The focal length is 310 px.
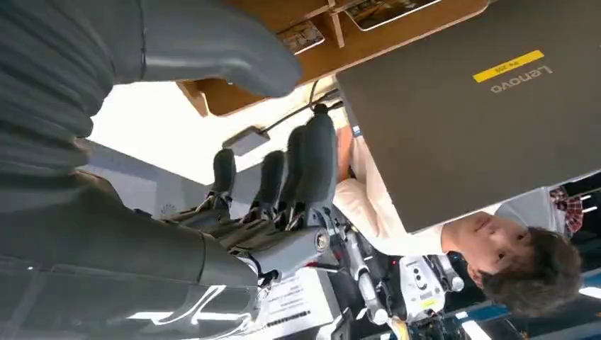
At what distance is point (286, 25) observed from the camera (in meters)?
0.180

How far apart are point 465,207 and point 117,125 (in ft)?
1.369

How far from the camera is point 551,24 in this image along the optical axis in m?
0.354

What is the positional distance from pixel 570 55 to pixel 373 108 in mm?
214

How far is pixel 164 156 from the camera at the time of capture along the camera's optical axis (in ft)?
1.643

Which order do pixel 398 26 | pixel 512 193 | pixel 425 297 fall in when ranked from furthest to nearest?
pixel 425 297, pixel 512 193, pixel 398 26

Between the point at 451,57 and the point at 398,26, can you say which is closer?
the point at 398,26

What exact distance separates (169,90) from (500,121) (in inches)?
14.65

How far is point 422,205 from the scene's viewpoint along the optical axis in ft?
1.009

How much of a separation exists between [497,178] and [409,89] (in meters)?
0.149

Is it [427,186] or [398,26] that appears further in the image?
[427,186]

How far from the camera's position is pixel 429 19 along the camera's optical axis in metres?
0.191

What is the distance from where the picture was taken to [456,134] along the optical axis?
331 millimetres

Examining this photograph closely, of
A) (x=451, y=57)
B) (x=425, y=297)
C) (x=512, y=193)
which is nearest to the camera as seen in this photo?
(x=512, y=193)

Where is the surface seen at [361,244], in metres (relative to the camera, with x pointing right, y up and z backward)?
(0.400, -0.471, -2.014)

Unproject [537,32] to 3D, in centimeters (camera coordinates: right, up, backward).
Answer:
(27.8, 16.5, -35.6)

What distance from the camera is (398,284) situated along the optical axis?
1879mm

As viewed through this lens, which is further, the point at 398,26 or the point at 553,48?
the point at 553,48

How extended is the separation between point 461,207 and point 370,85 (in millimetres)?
196

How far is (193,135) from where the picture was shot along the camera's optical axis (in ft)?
1.556

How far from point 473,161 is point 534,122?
0.074 metres

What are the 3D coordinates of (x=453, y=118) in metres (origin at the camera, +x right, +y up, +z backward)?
(0.171, 0.060, -0.341)

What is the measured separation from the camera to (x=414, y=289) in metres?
1.840
